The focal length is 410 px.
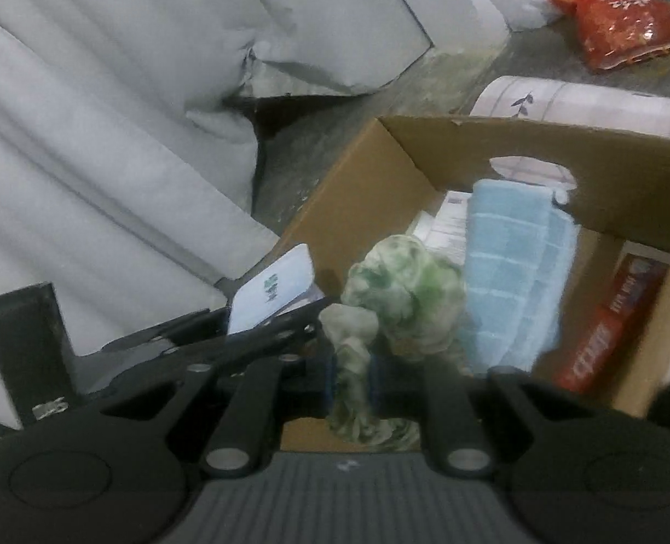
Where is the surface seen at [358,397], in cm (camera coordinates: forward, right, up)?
(12.4, 0.7, -3.9)

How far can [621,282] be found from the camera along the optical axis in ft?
0.811

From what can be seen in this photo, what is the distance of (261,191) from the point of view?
5.010ft

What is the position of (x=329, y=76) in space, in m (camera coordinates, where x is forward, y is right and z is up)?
(1.270, -0.021, 0.658)

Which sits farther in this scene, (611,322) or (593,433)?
(611,322)

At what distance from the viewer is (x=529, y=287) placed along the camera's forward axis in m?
0.265

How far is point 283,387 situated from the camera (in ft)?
0.310

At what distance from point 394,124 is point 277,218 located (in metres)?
1.048

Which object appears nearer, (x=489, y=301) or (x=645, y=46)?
(x=489, y=301)

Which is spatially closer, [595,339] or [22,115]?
[595,339]

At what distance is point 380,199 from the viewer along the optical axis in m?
0.363

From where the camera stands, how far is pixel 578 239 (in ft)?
0.934

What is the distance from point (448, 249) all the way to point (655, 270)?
7.13 inches

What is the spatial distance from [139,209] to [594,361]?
42.26 inches

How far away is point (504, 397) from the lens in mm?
79

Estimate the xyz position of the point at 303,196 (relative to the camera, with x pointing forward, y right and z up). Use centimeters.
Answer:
(132.3, -10.3, 24.6)

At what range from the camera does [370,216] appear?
361mm

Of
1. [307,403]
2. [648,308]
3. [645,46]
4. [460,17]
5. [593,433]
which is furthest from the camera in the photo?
[460,17]

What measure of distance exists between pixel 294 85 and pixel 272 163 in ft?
1.269

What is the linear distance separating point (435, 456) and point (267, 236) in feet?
3.949

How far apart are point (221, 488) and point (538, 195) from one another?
286 mm

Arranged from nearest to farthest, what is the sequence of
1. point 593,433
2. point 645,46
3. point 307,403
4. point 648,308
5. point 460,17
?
point 593,433, point 307,403, point 648,308, point 645,46, point 460,17

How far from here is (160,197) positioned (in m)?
1.033
